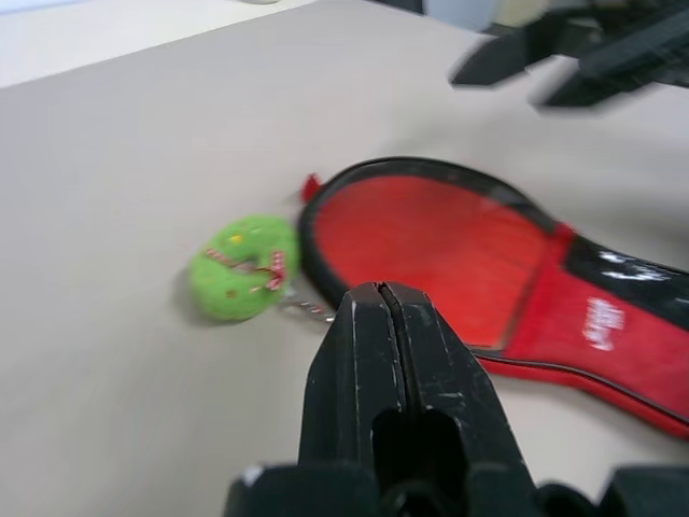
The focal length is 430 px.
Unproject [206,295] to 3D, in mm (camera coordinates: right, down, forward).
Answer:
(-74, 19, 226)

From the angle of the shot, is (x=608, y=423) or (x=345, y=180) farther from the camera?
(x=345, y=180)

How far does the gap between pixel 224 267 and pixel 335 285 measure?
0.209 feet

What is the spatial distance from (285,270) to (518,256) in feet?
0.494

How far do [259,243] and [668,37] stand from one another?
0.212 meters

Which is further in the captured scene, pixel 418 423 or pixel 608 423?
pixel 608 423

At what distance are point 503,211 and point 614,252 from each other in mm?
76

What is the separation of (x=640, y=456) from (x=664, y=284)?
109 millimetres

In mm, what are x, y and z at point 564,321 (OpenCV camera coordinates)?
(123, 35, 237)

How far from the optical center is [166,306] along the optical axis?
0.774 ft

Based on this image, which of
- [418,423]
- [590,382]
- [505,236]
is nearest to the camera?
[418,423]

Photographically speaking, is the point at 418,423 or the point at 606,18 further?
the point at 606,18

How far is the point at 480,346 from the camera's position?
0.223 m

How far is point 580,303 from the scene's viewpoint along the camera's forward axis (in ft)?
0.808

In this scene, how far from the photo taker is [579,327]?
0.233 metres

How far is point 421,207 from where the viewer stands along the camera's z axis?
30.6cm

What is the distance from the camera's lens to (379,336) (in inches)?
2.76

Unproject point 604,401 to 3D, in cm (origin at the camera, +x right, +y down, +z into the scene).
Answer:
(14.0, 7.7, 22.8)

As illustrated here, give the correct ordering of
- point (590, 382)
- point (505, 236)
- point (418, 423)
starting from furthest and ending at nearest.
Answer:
point (505, 236) → point (590, 382) → point (418, 423)

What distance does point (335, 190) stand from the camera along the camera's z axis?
0.986 ft

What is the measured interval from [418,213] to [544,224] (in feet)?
0.294

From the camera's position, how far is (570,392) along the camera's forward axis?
0.755 feet

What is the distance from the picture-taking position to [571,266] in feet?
0.883
